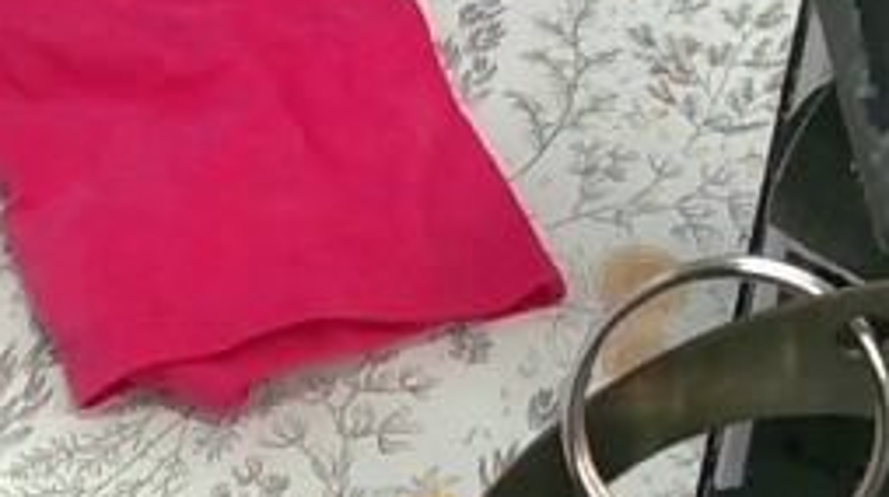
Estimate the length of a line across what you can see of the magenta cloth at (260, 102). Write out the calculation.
Physical size ≈ 19.9 cm
Opposite edges: (0, 188), (432, 47)
Size in the image = √((432 − 0)² + (188 − 47)²) = 454 px
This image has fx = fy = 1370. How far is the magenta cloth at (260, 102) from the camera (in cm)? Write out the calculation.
Distance from the camera = focal length × physical size / size in the image = 1370 × 19.9 / 454 = 60.1 cm
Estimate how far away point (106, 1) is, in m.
0.617
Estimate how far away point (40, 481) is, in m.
0.496
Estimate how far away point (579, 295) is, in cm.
55.3
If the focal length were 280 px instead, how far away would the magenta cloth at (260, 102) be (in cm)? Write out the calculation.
Distance from the camera = focal length × physical size / size in the image = 280 × 19.9 / 454 = 12.3 cm
